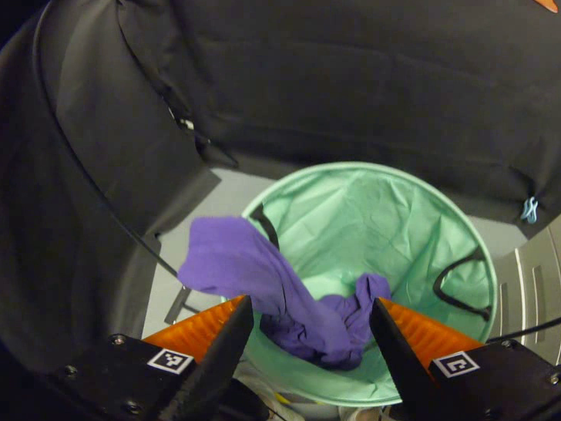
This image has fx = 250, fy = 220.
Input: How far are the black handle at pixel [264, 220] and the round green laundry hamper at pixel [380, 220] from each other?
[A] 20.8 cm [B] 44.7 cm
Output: A
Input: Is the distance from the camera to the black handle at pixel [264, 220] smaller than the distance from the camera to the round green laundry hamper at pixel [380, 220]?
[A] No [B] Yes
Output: B
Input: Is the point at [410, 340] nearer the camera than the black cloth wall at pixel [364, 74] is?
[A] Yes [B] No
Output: A
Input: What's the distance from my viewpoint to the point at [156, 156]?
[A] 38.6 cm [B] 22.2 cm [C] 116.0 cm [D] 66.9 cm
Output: D
